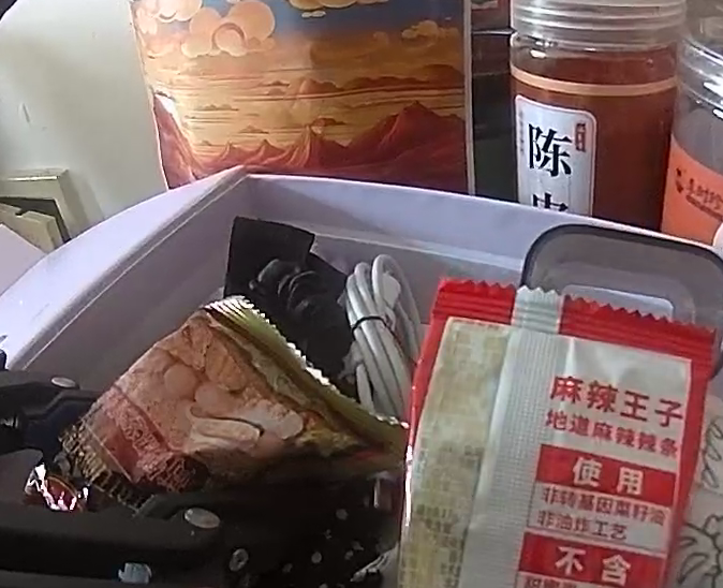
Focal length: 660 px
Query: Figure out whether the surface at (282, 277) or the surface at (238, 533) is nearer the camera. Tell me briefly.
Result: That's the surface at (238, 533).
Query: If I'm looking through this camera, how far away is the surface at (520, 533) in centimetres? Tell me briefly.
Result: Close to 11.4 cm.
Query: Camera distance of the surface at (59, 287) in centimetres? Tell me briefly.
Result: Somewhere near 24.1 cm.
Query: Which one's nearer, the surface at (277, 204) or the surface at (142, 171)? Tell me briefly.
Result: Looks like the surface at (277, 204).
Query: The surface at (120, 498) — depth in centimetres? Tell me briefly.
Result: The surface at (120, 498) sits about 13.3 cm away.
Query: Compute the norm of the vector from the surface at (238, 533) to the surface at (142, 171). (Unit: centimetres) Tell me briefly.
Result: Roughly 65.3 cm in a straight line.
